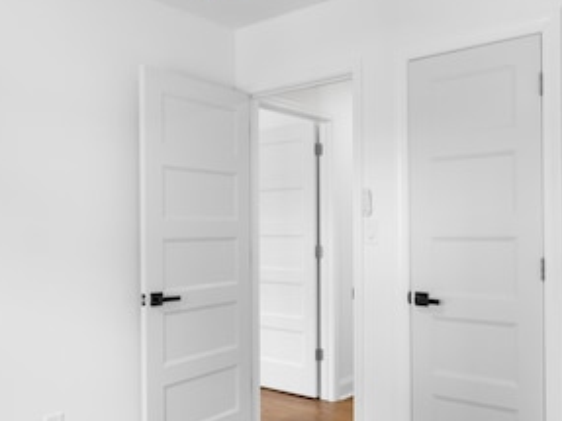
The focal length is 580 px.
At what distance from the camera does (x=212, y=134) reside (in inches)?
132

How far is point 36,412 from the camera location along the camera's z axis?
8.86ft

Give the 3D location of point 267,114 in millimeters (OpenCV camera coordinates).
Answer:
(-97, -780, 4786)

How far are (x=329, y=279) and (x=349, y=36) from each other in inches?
76.7

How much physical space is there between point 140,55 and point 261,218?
1.94 m

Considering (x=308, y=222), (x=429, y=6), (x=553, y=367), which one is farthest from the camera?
(x=308, y=222)

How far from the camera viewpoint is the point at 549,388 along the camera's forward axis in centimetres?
238

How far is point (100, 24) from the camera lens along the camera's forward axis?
302 centimetres

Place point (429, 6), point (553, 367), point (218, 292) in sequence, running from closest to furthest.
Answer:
point (553, 367), point (429, 6), point (218, 292)

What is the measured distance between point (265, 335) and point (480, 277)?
8.26 ft

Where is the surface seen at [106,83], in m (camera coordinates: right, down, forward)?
(-0.87, -0.64, 3.03)

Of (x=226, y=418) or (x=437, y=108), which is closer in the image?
(x=437, y=108)

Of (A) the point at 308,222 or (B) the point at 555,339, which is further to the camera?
(A) the point at 308,222

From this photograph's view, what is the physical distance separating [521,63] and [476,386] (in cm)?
148

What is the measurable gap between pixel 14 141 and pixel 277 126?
2.36 m

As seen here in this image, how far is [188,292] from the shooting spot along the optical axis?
317 cm

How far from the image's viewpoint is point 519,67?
2.52 metres

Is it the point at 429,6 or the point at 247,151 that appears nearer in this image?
the point at 429,6

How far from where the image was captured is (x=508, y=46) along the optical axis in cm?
256

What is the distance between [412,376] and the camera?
2822mm

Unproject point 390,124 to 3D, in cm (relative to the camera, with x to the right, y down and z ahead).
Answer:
(57, -44, 294)

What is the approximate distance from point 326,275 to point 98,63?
7.48 ft

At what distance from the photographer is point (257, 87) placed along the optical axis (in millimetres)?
3591
